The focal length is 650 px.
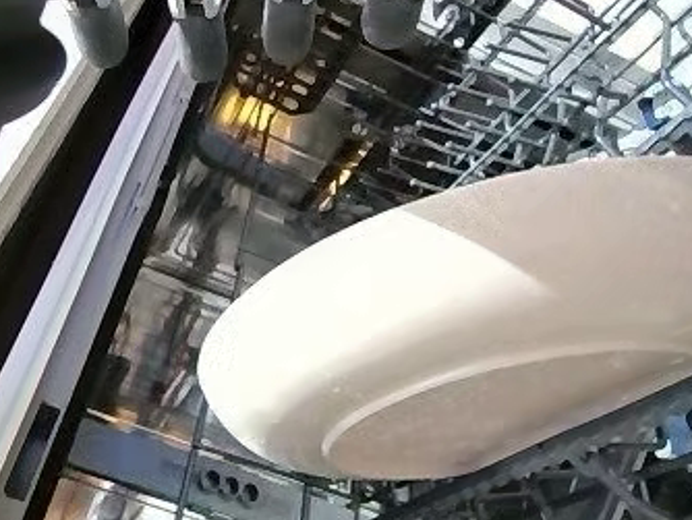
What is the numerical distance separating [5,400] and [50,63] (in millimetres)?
191

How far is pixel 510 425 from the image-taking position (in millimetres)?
229

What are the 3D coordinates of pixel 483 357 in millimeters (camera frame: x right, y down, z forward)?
(32, 23, 167)

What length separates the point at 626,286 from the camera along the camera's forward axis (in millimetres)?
160

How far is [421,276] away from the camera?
0.158m

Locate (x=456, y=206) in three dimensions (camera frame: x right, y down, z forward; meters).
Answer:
(0.024, -0.012, 0.158)

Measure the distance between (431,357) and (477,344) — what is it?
11 mm

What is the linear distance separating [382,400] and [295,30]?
105 millimetres

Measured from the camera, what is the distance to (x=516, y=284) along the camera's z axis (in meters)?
0.156

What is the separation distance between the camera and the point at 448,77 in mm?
609

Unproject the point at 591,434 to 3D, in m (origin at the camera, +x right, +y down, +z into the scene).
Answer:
(0.078, 0.057, 0.239)

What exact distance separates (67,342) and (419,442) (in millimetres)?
139

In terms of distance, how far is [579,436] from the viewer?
242mm

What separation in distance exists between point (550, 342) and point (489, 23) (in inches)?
18.60

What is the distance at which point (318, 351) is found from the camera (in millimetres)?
173

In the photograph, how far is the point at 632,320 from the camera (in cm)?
16.4

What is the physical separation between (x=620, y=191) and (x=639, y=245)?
0.012m

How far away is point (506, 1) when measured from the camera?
566 millimetres
